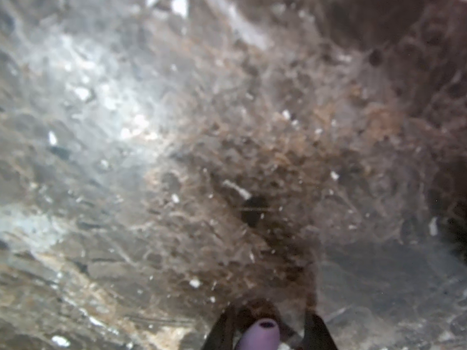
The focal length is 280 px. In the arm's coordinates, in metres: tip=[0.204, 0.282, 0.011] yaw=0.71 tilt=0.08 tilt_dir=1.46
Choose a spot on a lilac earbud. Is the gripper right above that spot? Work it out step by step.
Lilac earbud: at (262, 348)
Spot straight below the gripper: (267, 328)
Gap right in the image ≈ -0.002 m
Gap up in the image ≈ -0.002 m
Image right, in the arm's axes = (cos(yaw), sin(yaw)) = (cos(0.71), sin(0.71)) = (0.758, 0.652)
Image up, in the arm's axes = (-sin(yaw), cos(yaw)) = (-0.652, 0.758)
Move = gap right * image right + gap up * image up = -0.002 * (0.758, 0.652) + (-0.002) * (-0.652, 0.758) = (0.000, -0.003) m
Target = tip + move = (0.204, 0.282) + (0.000, -0.003) = (0.204, 0.279) m
Length of the move = sqrt(0.000^2 + (-0.003)^2) = 0.003 m
Lined up (within 0.02 m)? 0.003 < 0.02, so yes
